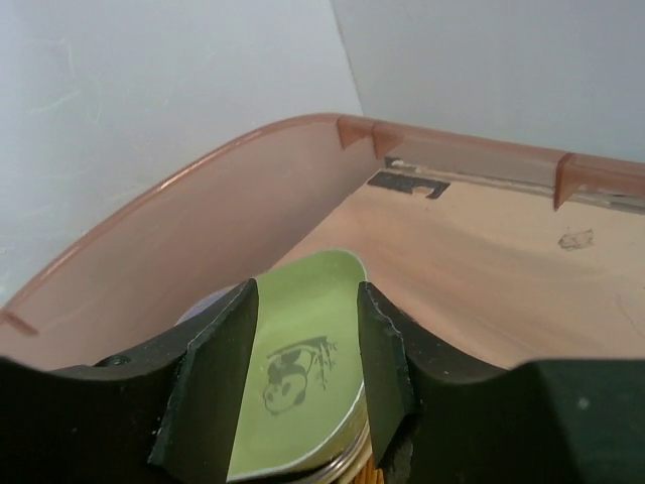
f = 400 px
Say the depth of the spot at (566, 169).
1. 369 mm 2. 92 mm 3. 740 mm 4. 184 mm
4
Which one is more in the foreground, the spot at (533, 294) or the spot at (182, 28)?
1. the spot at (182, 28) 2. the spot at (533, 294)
2
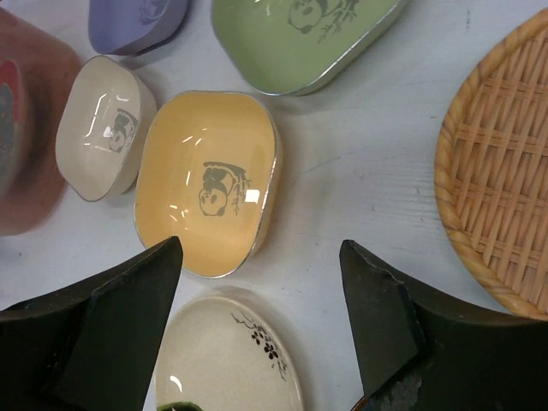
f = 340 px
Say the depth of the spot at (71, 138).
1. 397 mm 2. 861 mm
1
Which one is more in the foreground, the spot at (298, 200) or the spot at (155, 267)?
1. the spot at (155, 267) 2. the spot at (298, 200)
1
